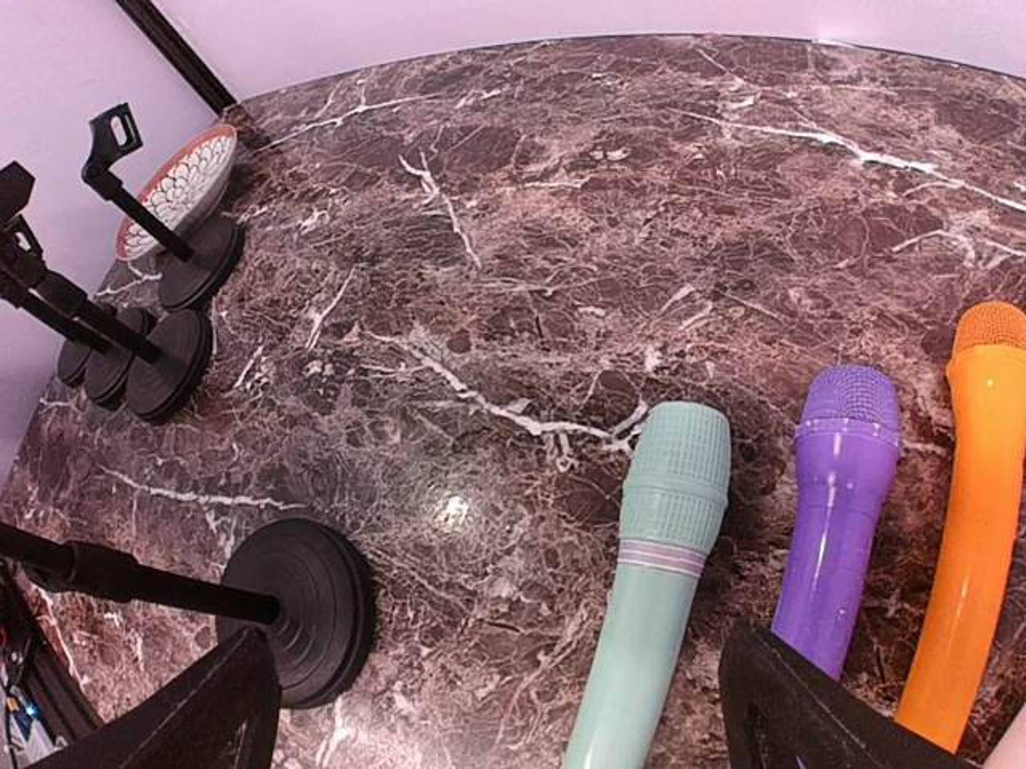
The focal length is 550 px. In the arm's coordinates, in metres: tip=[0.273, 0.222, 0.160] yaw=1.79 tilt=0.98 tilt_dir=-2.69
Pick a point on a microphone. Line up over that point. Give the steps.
Microphone: pixel (678, 476)
Where the gripper would land: (603, 659)
Offset right in the image ~ 0.037 m
Offset up in the image ~ 0.068 m
Image right, in the arm's axes = (cos(yaw), sin(yaw)) = (cos(1.79), sin(1.79)) = (-0.217, 0.976)
Image up, in the arm's axes = (-sin(yaw), cos(yaw)) = (-0.976, -0.217)
Move = offset right * image right + offset up * image up = 0.037 * (-0.217, 0.976) + 0.068 * (-0.976, -0.217) = (-0.074, 0.021) m
Goal = tip + move = (0.273, 0.222) + (-0.074, 0.021) = (0.199, 0.243) m
Distance to move = sqrt((-0.074)**2 + 0.021**2) = 0.077 m
Lined up before the move (within 0.02 m)? 0.077 >= 0.02, so no
